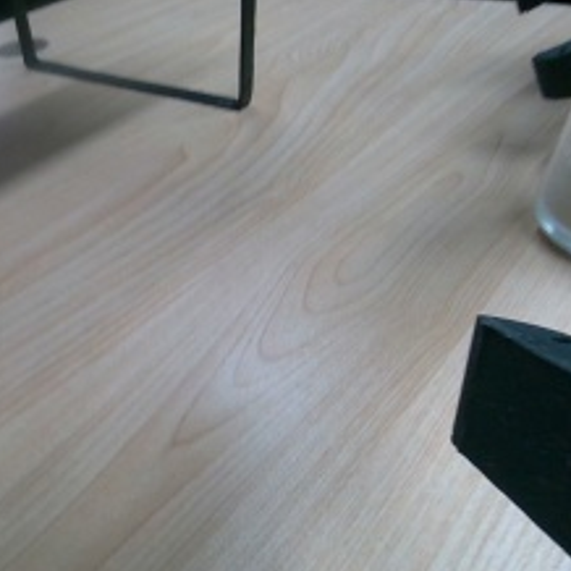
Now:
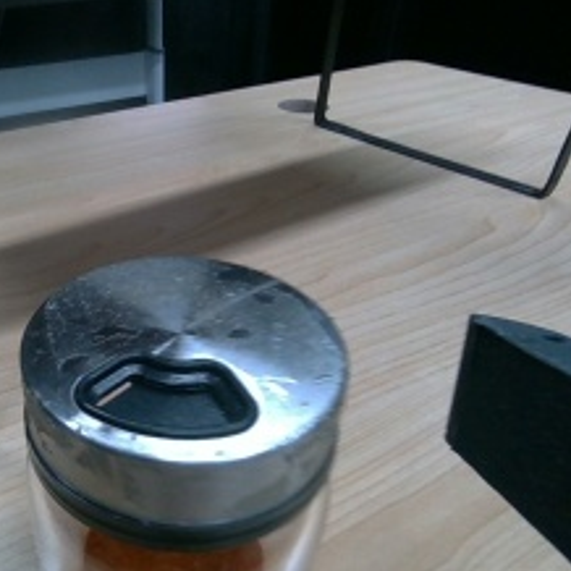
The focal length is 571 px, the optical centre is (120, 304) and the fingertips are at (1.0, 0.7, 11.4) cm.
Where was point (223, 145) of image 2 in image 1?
out of view
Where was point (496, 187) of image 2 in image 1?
[199, 106]
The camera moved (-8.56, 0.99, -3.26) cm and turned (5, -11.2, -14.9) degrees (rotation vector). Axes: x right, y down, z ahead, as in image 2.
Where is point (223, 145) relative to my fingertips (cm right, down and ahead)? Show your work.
Same point in image 1: out of view, so can't triangulate
Estimated depth ≈ 35.3 cm
Right of the camera = (x - centre x) * depth / focal length = (223 - 120) * 35.3 / 571 = 6.4 cm
Down from the camera = (y - centre y) * depth / focal length = (145 - 304) * 35.3 / 571 = -9.8 cm
From the fingertips = (right, down, depth) - fingertips = (6.4, -9.8, 35.3) - (1.0, 0.7, 11.4) = (5.4, -10.5, 23.9) cm
Between the fingers? no
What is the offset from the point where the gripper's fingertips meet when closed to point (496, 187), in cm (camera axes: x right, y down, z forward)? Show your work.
Same point in image 1: (199, 106)
Lens distortion: small
Without the rotation = (199, 106) rotated by (-5, 11.2, 14.9) degrees = (357, 193)
Disparity in x = 357 - 496 = -139 px
Pixels from centre = 357 - 120 = 237 px
Depth = (focal length * move right - pixels from centre * move ahead) / disparity = (571 * (-8.56) - 237 * (-3.26)) / (-139) = (-4887.76 - (-772.62)) / (-139) = -4115.14 / (-139) = 29.6 cm
Right of the camera ≈ 19.7 cm
Down from the camera ≈ -6.2 cm
From the fingertips = (right, down, depth) - fingertips = (19.7, -6.2, 29.6) - (1.0, 0.7, 11.4) = (18.7, -6.9, 18.2) cm
Between the fingers? no
